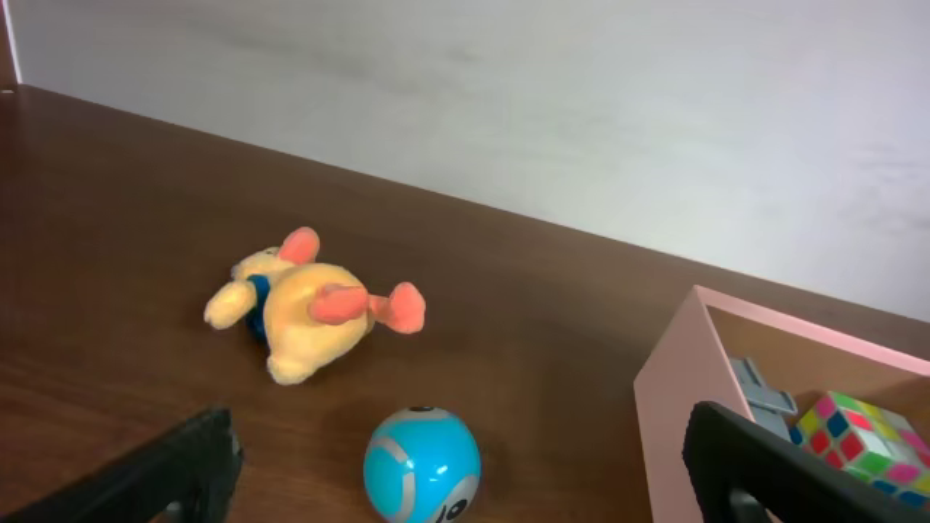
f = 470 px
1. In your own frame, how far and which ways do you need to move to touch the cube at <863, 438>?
right 0.26 metres, down 0.17 metres and forward 0.16 metres
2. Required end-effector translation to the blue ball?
left 0.02 metres, down 0.10 metres and forward 0.08 metres
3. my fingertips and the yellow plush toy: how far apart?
0.20 metres
